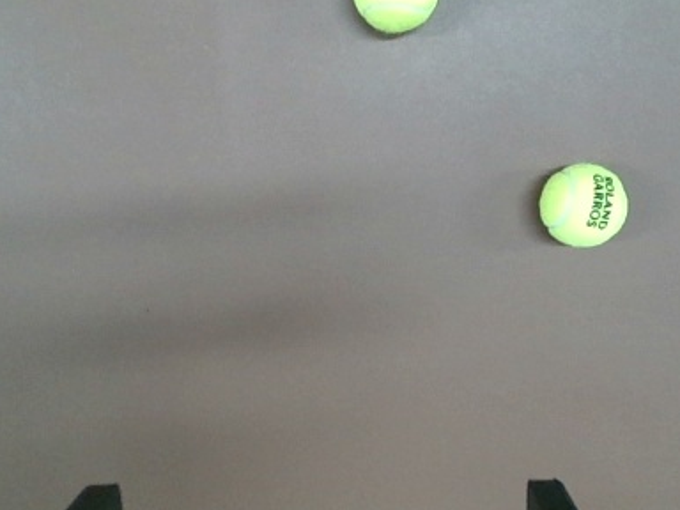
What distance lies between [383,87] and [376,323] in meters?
0.208

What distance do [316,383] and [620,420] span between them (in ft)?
0.941

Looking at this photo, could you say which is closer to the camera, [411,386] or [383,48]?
[383,48]

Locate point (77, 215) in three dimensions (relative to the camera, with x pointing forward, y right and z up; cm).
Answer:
(61.1, -23.0, 3.5)

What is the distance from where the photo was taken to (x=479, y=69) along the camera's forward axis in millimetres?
567

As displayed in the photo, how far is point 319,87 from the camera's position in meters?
0.576

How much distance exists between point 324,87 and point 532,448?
38.3 cm

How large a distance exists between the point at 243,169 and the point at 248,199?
2.6 centimetres

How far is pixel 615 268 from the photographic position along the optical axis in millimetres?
599

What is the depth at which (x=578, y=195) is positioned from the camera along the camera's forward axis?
0.534 m

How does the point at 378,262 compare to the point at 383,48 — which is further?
the point at 378,262

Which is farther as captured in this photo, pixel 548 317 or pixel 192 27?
pixel 548 317

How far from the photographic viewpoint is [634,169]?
22.77 inches

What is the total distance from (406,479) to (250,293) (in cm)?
23.2

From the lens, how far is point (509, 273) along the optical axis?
1.983 ft

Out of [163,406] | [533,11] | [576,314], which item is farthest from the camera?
[163,406]

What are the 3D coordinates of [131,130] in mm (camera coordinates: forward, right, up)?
(592, -177, 107)

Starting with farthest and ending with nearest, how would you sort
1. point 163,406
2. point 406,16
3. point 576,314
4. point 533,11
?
point 163,406
point 576,314
point 533,11
point 406,16

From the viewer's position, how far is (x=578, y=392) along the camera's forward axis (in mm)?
627

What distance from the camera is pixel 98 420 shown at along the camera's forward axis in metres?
0.655

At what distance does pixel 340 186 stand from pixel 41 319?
0.299 m

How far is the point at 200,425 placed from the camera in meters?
0.652

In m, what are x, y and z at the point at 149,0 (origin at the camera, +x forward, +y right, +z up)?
(0.567, -0.157, 0.210)
